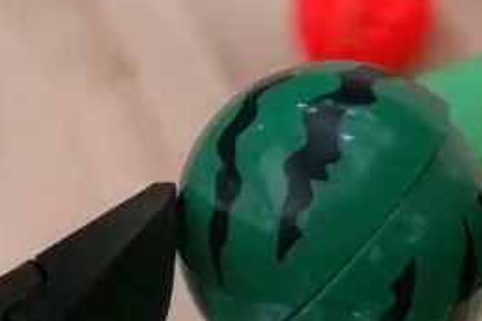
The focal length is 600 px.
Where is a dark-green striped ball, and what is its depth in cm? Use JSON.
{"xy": [333, 228], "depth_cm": 8.9}
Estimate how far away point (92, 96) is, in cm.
35.0
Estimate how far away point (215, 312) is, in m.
0.097
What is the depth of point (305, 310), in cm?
8.9
